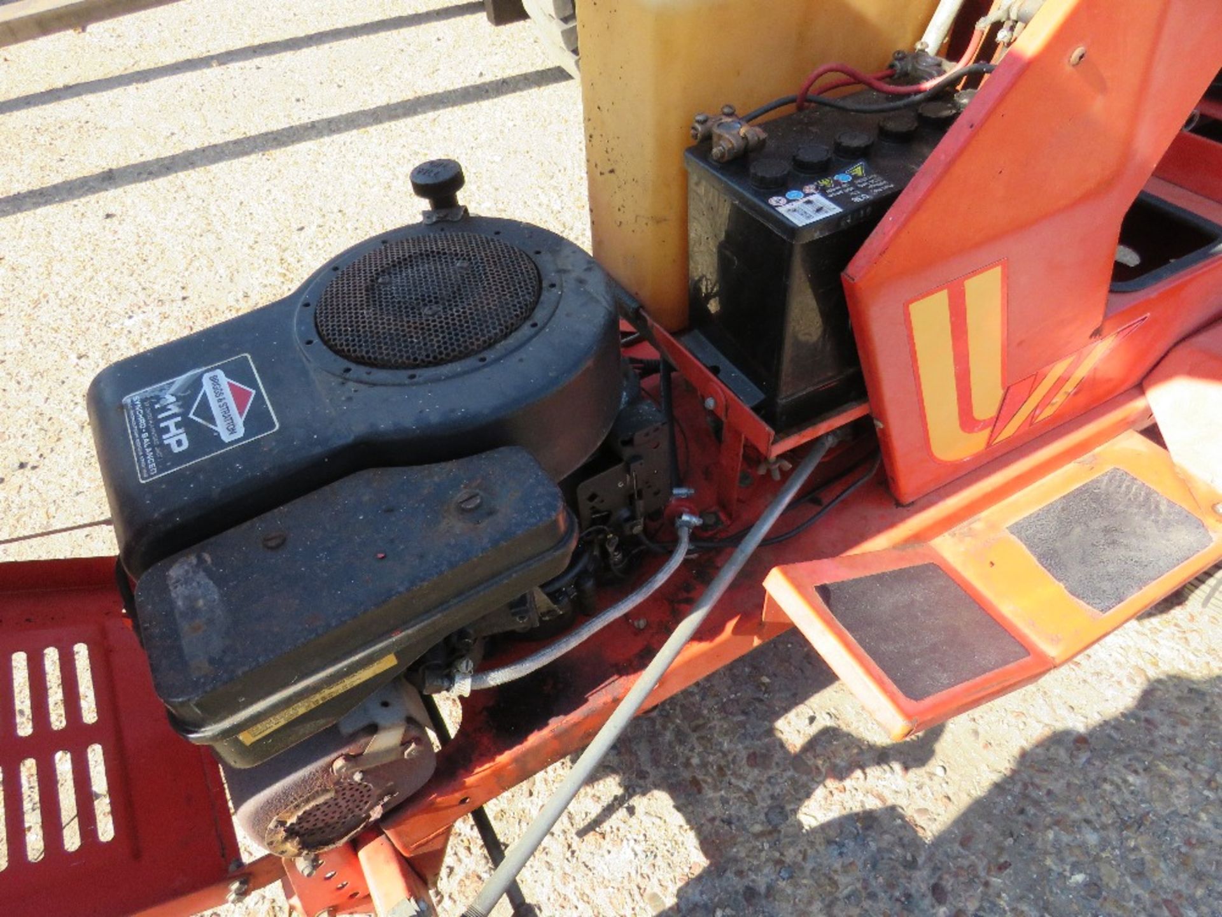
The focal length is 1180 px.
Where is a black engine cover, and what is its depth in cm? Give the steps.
Pixel: (361, 382)
Endpoints: (100, 462), (610, 301)
Size in the image = sqrt((610 - 100)^2 + (462 - 301)^2) = 535 px
Actual size: about 37.0 cm
Depth = focal length * actual size / size in the image = 1180 * 37.0 / 535 = 81.6 cm
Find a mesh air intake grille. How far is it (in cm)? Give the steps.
Pixel: (427, 301)
Endpoints: (314, 323), (536, 276)
Size in the image = sqrt((536 - 314)^2 + (323 - 276)^2) = 227 px
Actual size: about 16.6 cm
Depth = focal length * actual size / size in the image = 1180 * 16.6 / 227 = 86.3 cm
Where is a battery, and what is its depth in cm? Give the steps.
Pixel: (793, 249)
Endpoints: (739, 397), (856, 93)
Size in the image = sqrt((856 - 739)^2 + (397 - 93)^2) = 326 px
Actual size: about 25.6 cm
Depth = focal length * actual size / size in the image = 1180 * 25.6 / 326 = 92.7 cm
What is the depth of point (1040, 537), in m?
1.08
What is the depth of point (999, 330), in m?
0.99
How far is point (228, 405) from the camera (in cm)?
79.3
